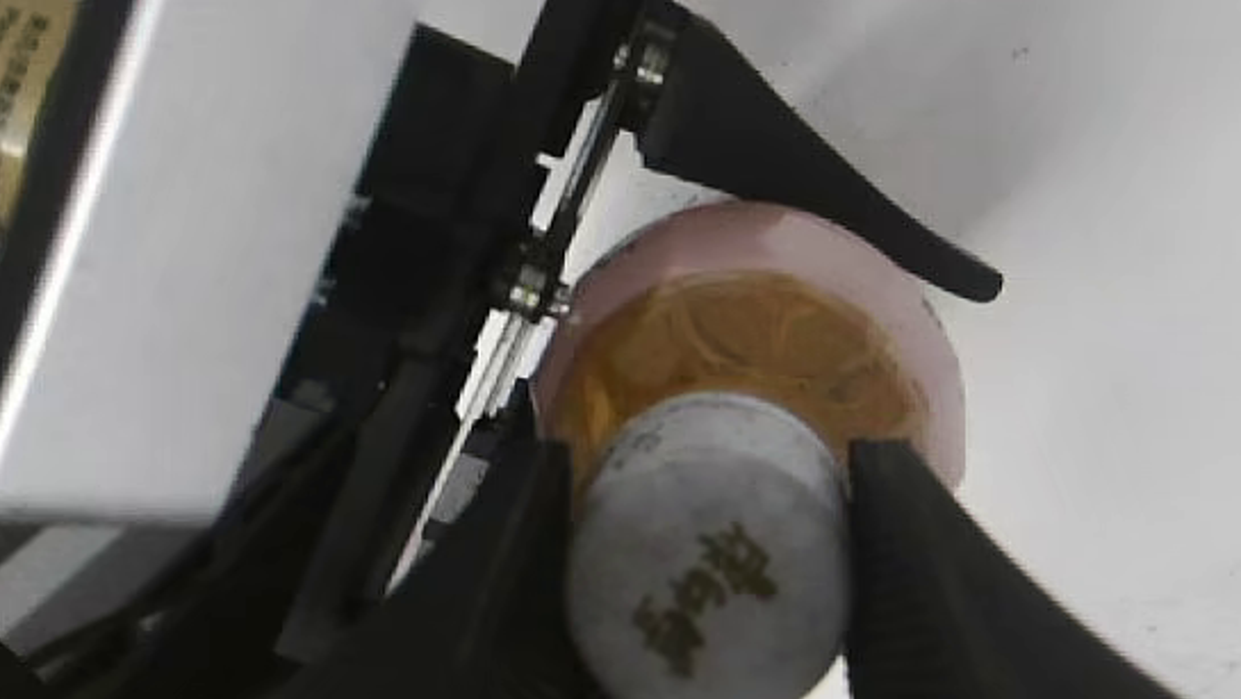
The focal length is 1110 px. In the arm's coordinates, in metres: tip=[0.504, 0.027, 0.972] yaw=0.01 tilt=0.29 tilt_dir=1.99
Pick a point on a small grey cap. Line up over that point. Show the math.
Small grey cap: pixel (707, 556)
Spot straight below the gripper: (714, 530)
Gap right in the image ≈ 0.001 m
Gap up in the image ≈ 0.004 m
Image right, in the arm's axes = (cos(yaw), sin(yaw)) = (cos(0.01), sin(0.01)) = (1.000, 0.010)
Image up, in the arm's axes = (-sin(yaw), cos(yaw)) = (-0.010, 1.000)
Move = gap right · image right + gap up · image up = 0.001 · (1.000, 0.010) + 0.004 · (-0.010, 1.000) = (0.001, 0.004) m
New position = tip + move = (0.504, 0.027) + (0.001, 0.004) = (0.505, 0.031) m
Distance to move = √(0.001² + 0.004²) = 0.004 m
Lined up already (within 0.02 m)? 0.004 < 0.02, so yes
